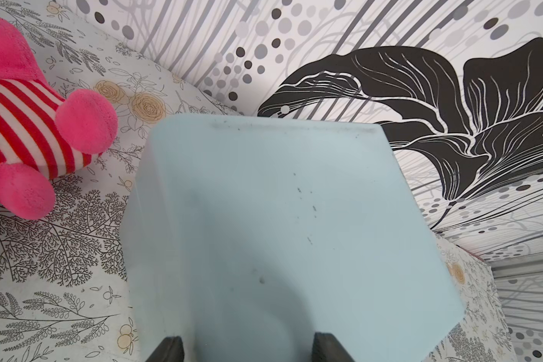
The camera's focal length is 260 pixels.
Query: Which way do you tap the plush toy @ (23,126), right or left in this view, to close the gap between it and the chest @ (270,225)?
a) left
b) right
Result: b
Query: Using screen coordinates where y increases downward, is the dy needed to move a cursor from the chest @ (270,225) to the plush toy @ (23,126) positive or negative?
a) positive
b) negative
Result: b
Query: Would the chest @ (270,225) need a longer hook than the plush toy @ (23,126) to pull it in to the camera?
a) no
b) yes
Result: a
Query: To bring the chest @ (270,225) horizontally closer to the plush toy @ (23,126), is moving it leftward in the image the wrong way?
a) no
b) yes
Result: a
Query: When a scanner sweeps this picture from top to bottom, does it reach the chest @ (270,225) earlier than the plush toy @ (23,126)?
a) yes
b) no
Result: b
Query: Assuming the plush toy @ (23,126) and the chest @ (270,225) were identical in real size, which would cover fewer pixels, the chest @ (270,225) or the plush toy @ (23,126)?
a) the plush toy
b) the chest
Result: a
